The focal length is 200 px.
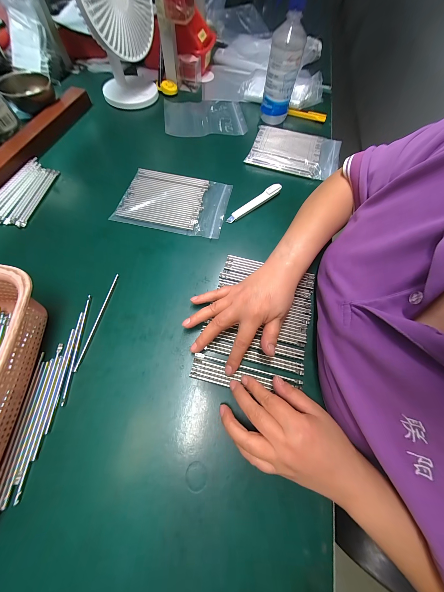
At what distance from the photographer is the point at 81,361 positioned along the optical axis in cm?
25.9

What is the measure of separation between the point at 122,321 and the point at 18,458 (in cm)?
17.6

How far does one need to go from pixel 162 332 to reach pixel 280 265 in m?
0.186

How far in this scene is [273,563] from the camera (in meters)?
0.195

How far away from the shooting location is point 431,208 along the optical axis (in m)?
0.192

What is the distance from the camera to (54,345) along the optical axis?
26.3cm

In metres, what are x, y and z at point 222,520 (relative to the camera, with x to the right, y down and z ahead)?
(0.001, 0.235, 0.206)

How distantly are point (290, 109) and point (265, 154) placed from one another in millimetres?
194

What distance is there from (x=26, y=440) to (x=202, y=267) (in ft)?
0.989

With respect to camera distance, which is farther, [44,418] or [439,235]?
[44,418]

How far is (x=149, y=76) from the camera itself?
604 mm

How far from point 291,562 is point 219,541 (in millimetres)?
72

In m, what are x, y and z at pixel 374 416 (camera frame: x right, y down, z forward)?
(0.141, 0.112, 0.182)

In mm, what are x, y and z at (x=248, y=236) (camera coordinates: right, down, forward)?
(49, -107, 357)

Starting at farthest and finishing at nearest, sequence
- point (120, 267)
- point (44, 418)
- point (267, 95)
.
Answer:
1. point (267, 95)
2. point (120, 267)
3. point (44, 418)

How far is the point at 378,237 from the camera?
228 mm

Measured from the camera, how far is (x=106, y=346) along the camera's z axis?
267 mm

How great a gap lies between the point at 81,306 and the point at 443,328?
1.340 ft

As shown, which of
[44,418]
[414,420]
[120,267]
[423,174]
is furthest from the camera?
[120,267]

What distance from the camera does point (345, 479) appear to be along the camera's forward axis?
18.5 centimetres

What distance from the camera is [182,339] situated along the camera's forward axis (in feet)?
0.906

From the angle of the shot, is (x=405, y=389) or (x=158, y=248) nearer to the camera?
(x=405, y=389)

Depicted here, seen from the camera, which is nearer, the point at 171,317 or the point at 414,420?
the point at 414,420
